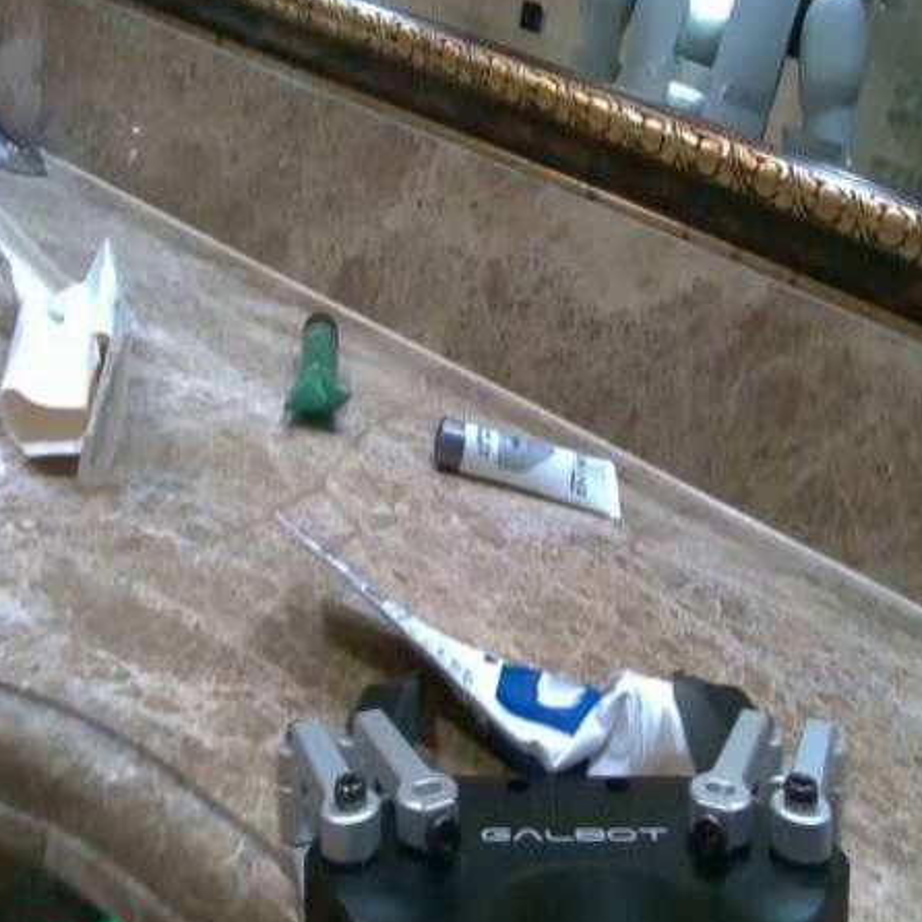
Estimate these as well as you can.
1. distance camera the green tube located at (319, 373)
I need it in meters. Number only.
0.378
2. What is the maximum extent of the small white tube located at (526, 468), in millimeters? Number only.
117
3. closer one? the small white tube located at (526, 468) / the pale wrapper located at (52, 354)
pale wrapper
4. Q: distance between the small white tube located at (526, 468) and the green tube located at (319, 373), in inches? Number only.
4.9
